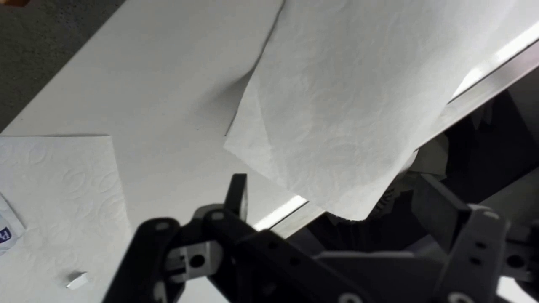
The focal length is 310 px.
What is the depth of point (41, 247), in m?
0.28
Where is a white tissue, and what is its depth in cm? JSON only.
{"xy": [60, 184], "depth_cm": 25.6}
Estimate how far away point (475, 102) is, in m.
0.24
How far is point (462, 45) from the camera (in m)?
0.22
